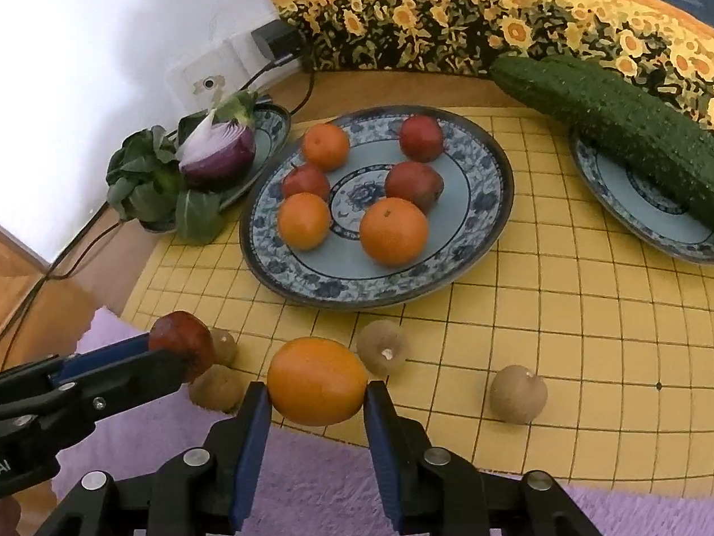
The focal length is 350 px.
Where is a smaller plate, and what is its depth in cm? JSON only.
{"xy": [272, 120], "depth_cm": 30.8}
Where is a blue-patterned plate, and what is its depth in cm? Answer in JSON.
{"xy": [332, 275], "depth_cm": 19.4}
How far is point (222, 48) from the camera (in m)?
0.334
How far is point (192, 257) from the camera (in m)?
0.265
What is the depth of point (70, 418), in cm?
8.9
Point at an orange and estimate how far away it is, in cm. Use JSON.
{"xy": [316, 382], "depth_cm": 10.8}
